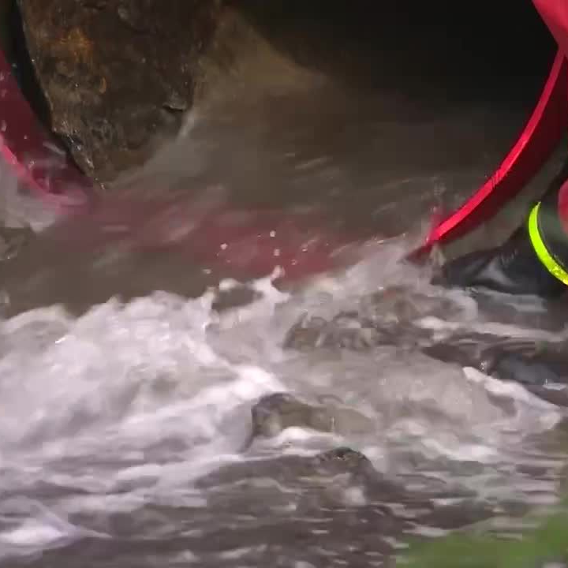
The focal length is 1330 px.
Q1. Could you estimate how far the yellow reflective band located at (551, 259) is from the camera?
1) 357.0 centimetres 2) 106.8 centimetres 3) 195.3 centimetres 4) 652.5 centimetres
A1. 3

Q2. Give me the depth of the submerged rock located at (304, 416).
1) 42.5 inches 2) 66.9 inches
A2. 2

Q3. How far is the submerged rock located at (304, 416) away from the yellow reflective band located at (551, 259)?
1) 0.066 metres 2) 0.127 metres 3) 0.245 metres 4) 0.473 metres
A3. 4

